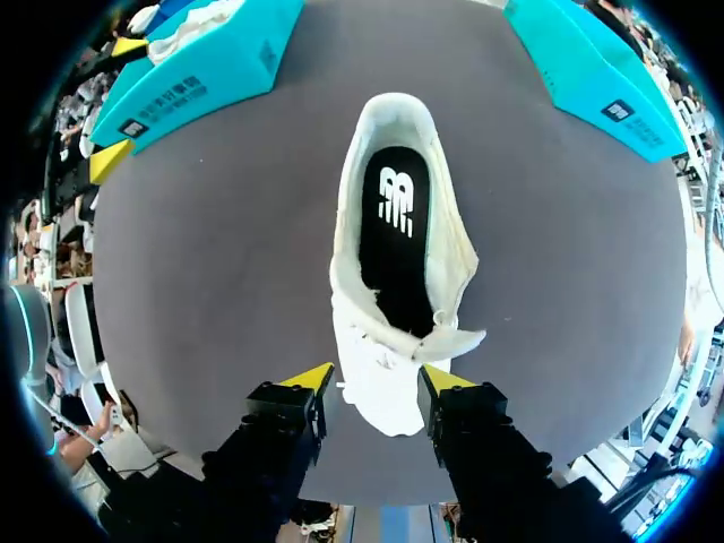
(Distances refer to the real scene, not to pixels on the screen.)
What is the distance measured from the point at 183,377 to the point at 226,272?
206 millimetres

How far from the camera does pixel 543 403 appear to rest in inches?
9.60

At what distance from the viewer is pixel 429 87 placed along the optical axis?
0.22 m

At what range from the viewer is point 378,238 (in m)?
0.20

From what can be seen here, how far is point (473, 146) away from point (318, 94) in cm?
19.8

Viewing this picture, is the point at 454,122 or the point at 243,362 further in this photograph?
the point at 243,362

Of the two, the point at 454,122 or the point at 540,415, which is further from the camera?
the point at 540,415

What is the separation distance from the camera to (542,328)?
0.776 ft

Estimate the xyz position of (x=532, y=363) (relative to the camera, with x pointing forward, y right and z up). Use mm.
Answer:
(240, 194, -107)

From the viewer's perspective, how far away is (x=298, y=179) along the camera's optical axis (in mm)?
233

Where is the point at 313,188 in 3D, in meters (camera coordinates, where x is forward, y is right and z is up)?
(0.233, -0.067, 0.095)

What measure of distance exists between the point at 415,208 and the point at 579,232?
0.779ft

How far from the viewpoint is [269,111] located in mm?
227

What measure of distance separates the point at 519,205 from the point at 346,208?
20.1 centimetres

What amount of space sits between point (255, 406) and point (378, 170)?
0.19 meters

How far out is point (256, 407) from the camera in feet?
0.23

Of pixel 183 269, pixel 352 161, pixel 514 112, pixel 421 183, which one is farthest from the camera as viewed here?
pixel 183 269

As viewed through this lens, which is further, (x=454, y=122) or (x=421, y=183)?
(x=454, y=122)

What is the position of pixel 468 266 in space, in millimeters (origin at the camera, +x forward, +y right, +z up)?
(125, 50, 7)

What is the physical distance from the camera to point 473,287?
0.773 ft

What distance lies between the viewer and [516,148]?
22.2 cm

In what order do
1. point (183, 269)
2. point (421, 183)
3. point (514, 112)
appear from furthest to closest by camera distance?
point (183, 269)
point (514, 112)
point (421, 183)

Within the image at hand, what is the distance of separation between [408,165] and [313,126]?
5.32 inches
